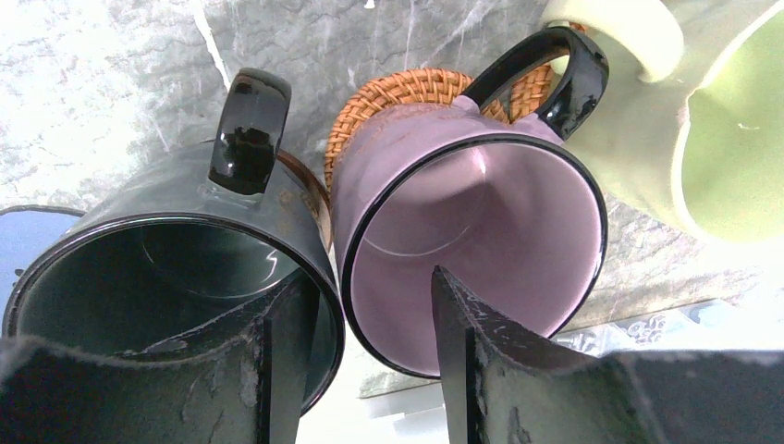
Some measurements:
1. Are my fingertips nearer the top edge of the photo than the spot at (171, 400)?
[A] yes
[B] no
[A] yes
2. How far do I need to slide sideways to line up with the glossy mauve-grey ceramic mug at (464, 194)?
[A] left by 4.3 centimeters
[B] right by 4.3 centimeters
[B] right by 4.3 centimeters
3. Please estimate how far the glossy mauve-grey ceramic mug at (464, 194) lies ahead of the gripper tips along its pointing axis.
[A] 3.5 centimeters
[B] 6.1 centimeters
[B] 6.1 centimeters
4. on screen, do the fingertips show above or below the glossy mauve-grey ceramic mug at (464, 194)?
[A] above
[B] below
[B] below
